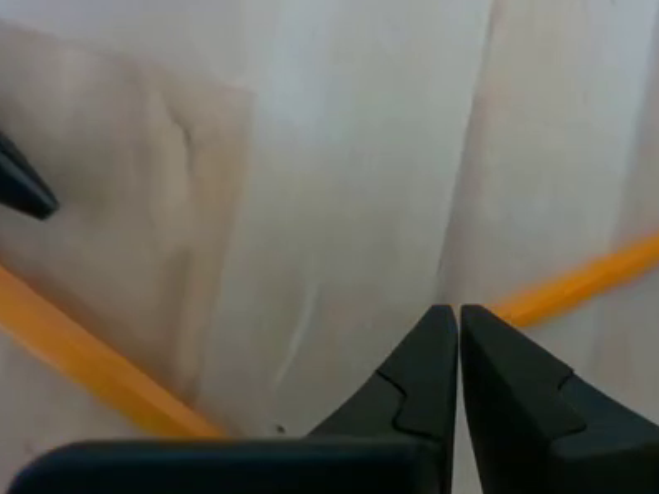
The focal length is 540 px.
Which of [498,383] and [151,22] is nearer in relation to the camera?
[498,383]

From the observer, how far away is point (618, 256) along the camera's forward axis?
0.13 metres

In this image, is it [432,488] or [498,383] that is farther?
[498,383]

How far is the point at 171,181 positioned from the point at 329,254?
0.109 ft

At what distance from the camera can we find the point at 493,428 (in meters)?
0.08

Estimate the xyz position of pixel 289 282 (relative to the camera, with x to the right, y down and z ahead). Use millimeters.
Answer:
(-8, 7, 111)

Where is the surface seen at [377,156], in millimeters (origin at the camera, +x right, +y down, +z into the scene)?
(11, -19, 114)

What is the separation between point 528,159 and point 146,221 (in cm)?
8.6

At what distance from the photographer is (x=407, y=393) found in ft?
0.22

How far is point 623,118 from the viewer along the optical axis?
133 mm

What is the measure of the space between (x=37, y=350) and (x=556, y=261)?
11.2 centimetres

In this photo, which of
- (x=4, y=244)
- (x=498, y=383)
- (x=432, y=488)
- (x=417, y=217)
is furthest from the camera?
(x=417, y=217)

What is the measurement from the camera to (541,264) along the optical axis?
12.9cm

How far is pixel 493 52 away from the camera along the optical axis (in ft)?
0.39

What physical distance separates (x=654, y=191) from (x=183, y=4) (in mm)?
126

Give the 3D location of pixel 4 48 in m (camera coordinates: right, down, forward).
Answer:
(-0.052, -0.032, 0.095)

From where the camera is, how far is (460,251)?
12.2 centimetres

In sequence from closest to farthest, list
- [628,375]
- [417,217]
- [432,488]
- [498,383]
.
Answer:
1. [432,488]
2. [498,383]
3. [417,217]
4. [628,375]

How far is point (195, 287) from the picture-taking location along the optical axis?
0.11 metres

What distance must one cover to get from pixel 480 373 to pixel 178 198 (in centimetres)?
6.3

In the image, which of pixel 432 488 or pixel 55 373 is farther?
pixel 55 373

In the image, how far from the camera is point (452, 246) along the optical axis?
121 millimetres

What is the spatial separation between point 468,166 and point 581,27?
0.159ft
